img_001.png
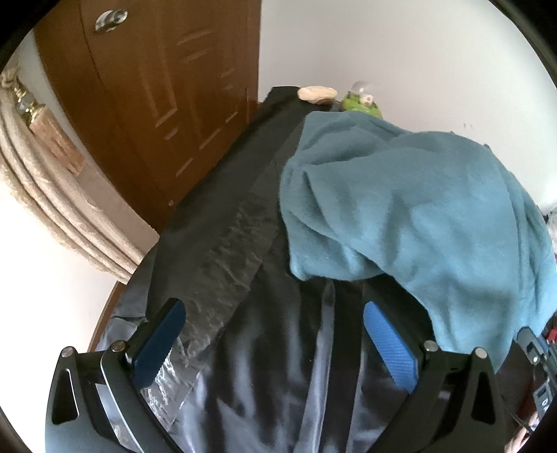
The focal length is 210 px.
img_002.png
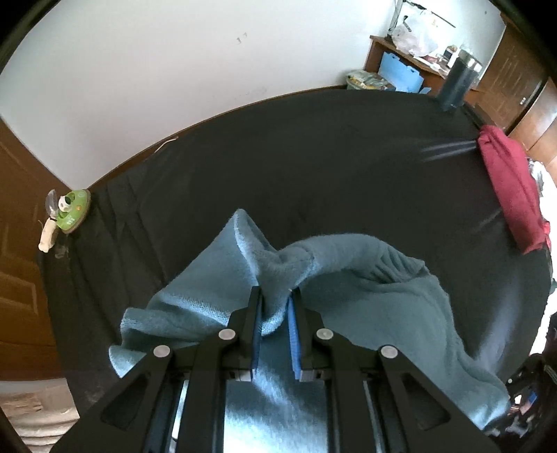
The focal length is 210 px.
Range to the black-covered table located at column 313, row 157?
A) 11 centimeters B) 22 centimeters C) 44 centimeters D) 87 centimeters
B)
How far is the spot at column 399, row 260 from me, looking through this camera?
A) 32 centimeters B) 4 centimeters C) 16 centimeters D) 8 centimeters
C)
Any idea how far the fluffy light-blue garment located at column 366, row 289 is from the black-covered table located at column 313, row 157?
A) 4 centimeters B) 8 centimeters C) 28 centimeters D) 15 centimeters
D)
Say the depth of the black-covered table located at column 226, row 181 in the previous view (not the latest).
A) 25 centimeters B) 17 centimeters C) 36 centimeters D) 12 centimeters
A)
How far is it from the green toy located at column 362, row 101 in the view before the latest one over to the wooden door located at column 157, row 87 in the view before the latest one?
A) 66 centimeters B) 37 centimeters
A)
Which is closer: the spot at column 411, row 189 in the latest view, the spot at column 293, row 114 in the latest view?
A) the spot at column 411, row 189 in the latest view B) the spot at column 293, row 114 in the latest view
A)
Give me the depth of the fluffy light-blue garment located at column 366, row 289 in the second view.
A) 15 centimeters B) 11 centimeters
A)
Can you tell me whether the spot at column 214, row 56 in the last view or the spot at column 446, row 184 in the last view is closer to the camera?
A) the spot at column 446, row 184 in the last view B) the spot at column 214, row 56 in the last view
A)
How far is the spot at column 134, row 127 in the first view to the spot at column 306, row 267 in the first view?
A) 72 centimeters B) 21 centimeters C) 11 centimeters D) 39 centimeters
A)
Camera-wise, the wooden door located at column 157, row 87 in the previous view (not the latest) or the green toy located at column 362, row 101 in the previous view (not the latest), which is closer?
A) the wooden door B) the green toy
B)
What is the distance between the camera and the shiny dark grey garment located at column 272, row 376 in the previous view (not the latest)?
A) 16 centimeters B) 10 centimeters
A)
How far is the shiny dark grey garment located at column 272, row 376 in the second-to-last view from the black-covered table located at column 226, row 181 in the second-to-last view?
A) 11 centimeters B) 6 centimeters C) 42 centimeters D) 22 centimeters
D)
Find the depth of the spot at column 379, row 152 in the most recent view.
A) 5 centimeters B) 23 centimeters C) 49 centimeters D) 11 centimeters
B)
